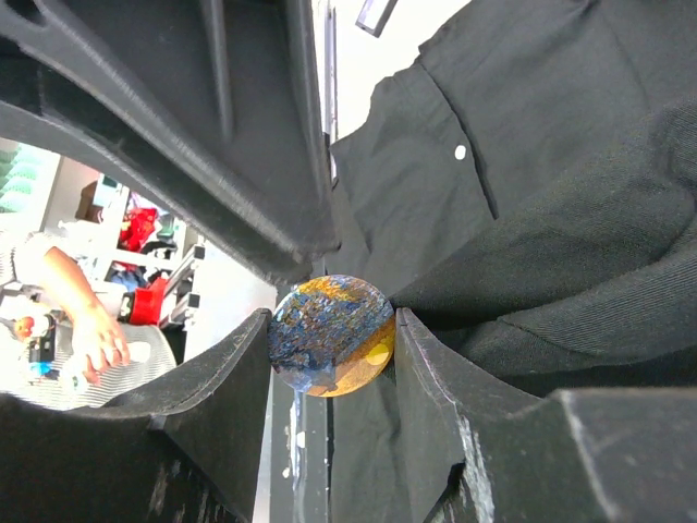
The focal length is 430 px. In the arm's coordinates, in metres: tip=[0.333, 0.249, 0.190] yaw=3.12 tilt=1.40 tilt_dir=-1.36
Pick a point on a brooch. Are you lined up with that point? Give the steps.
Brooch: at (332, 335)
Where the gripper would land if lowered straight down: (334, 320)
Error right in the picture ≈ 0.007 m
Error up in the picture ≈ -0.007 m
Picture right, in the arm's axes = (cos(yaw), sin(yaw)) = (cos(3.12), sin(3.12)) = (-1.000, 0.022)
Picture up, in the arm's axes = (-sin(yaw), cos(yaw)) = (-0.022, -1.000)
Move = error right × picture right + error up × picture up = 0.007 × (-1.000, 0.022) + (-0.007) × (-0.022, -1.000) = (-0.007, 0.007) m
New position = tip + move = (0.333, 0.249) + (-0.007, 0.007) = (0.326, 0.256) m
Length of the move = √((-0.007)² + 0.007²) = 0.010 m
Lined up (within 0.02 m)? 0.010 < 0.02, so yes
